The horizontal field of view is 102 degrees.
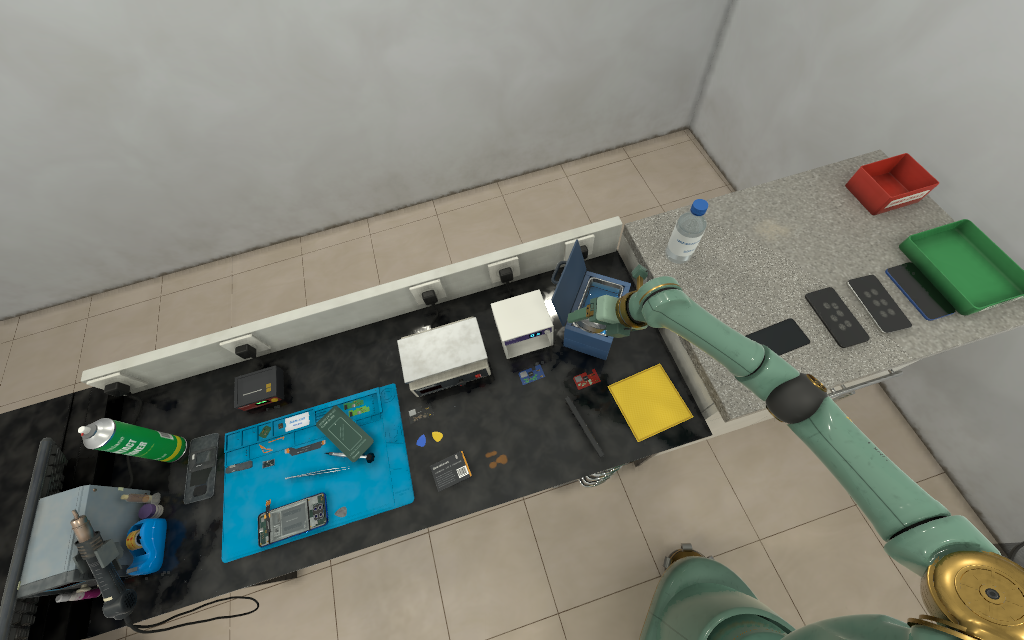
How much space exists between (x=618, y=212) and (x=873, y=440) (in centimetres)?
152.4

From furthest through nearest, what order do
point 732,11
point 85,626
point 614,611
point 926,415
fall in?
point 732,11 → point 926,415 → point 614,611 → point 85,626

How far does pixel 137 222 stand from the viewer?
203.7 cm

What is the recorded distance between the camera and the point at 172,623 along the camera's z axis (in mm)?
1584

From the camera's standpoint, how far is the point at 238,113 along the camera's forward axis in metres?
1.74

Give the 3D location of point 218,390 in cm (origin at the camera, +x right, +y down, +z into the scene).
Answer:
(-80.1, 19.2, 112.9)

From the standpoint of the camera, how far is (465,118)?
205.9 cm

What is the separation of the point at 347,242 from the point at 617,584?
211.6 cm

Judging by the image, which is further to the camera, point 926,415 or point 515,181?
point 515,181

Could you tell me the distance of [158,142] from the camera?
5.740 feet

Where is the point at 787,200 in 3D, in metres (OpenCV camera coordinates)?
(0.772, -0.335, 1.159)

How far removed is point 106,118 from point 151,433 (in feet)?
4.74

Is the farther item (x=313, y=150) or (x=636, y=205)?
(x=636, y=205)

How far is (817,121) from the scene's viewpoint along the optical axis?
168.7cm

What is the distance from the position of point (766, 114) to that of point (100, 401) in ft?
8.84

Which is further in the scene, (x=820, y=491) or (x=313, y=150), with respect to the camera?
(x=313, y=150)

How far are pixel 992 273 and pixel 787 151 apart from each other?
108.8 cm

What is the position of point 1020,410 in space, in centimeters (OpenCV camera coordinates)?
(159.7, 28.4, 129.9)

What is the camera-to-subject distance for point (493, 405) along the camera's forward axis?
104.7 centimetres

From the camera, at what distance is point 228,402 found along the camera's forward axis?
111.1 cm

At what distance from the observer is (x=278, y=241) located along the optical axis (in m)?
2.39

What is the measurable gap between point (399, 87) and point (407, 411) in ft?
4.94

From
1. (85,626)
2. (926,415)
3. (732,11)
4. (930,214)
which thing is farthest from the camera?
(732,11)
